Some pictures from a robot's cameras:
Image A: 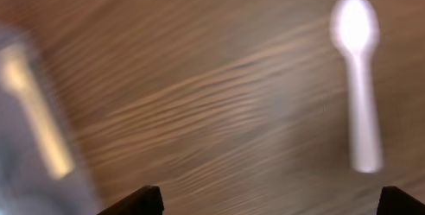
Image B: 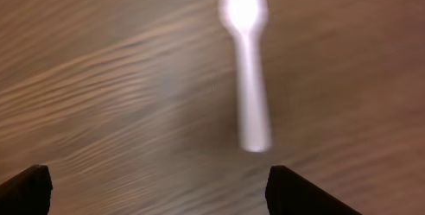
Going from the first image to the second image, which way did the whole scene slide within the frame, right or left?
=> Left
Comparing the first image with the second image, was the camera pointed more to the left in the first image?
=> Yes
